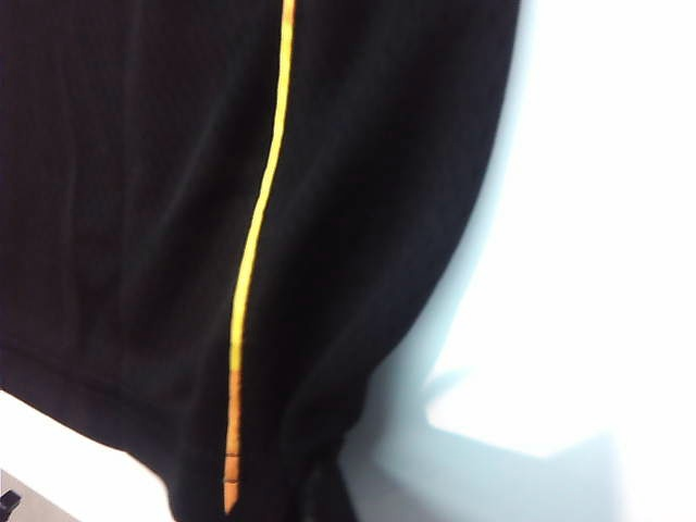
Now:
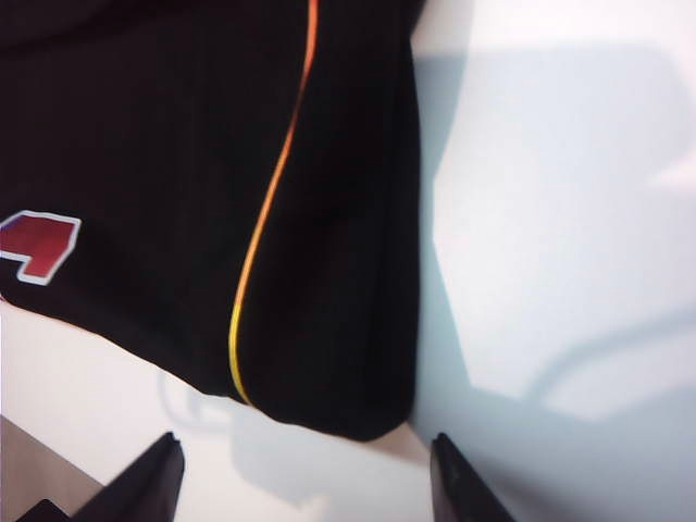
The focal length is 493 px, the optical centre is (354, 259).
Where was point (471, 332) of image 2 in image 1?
[516, 319]
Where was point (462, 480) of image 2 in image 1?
on the gripper
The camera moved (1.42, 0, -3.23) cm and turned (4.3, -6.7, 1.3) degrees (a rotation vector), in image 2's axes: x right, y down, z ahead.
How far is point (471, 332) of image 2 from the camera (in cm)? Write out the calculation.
Same point in image 1: (516, 319)
Lens distortion: small
Without the rotation = (516, 319) rotated by (-4.3, 6.7, -1.3) degrees = (587, 356)
Shift in x = 587 − 471 = 116 px
Pixels from centre = 587 − 354 = 233 px
Depth = (focal length × move right − pixels from centre × move ahead) ÷ shift = (493 × 1.42 − 233 × (-3.23)) ÷ 116 = (700.06 − (-752.59)) ÷ 116 = 1452.65 ÷ 116 = 12.5 cm
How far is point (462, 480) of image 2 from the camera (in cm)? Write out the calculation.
Same point in image 1: it moves with the camera, so can't triangulate
Estimated depth ≈ 8.2 cm
